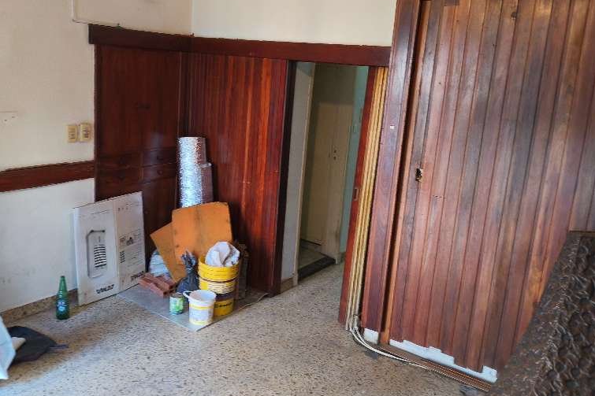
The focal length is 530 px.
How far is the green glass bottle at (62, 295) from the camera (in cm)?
366.4
